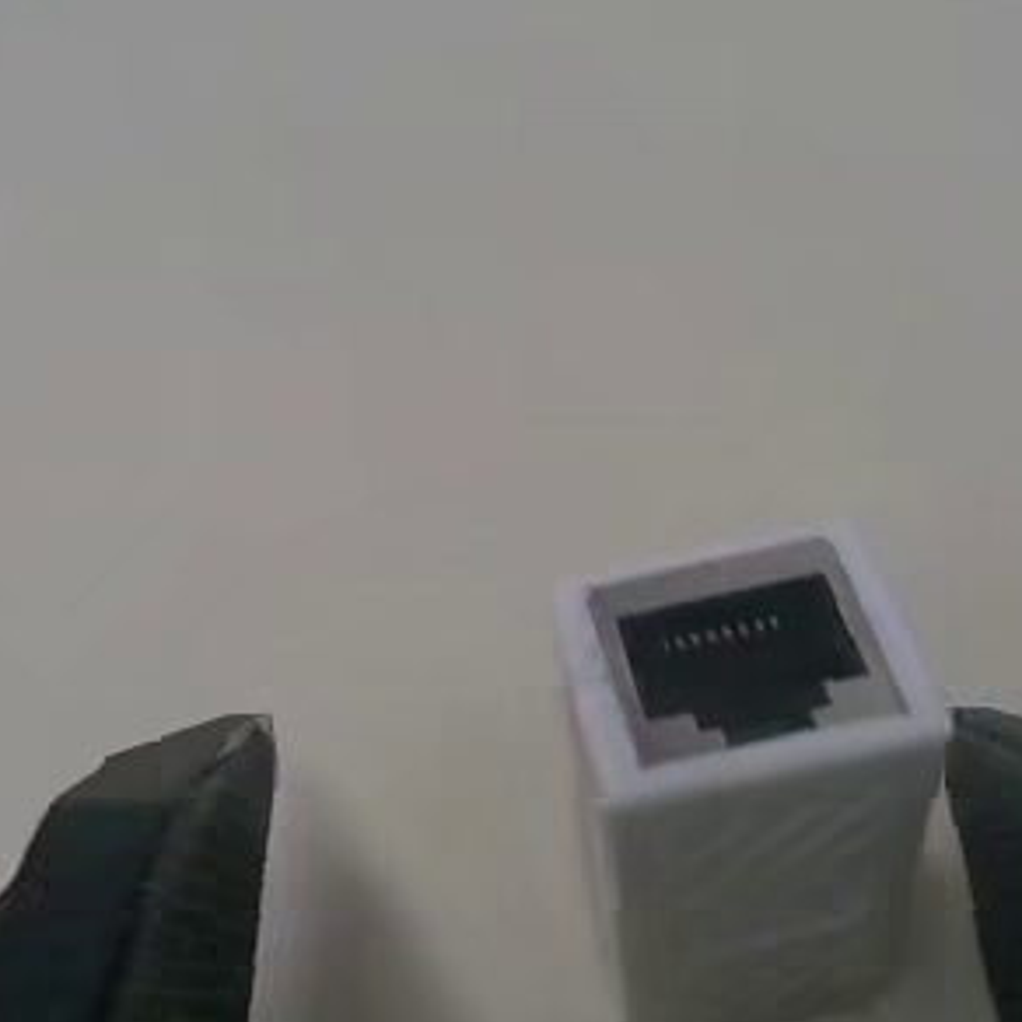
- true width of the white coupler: 0.022m.
